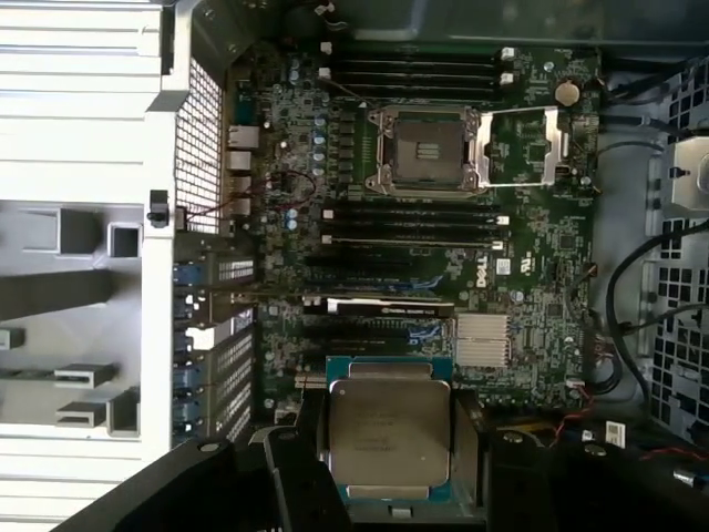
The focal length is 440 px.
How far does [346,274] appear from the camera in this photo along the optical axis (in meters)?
0.376

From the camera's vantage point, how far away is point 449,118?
14.44 inches

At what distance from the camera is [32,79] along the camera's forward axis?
395 millimetres

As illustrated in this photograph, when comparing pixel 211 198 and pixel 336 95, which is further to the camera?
pixel 336 95

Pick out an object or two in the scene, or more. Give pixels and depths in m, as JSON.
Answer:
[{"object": "socket", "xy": [428, 150], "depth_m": 0.368}]

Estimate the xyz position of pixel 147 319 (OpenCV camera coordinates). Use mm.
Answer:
(-109, 25, 228)

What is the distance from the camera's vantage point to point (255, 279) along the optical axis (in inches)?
14.65

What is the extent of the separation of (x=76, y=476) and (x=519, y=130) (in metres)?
0.518

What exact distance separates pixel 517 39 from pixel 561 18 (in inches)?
1.49

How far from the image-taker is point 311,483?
9.0 centimetres

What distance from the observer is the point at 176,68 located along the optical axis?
23.7 centimetres

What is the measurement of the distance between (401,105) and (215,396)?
0.883 feet

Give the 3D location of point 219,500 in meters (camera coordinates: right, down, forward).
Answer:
(-0.030, 0.051, 0.097)

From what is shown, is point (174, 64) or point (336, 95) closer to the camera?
point (174, 64)

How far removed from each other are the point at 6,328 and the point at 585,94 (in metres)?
0.551

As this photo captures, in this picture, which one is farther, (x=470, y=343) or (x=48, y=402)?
(x=48, y=402)

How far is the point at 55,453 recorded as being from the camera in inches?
16.37

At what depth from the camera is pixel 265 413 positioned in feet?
1.251
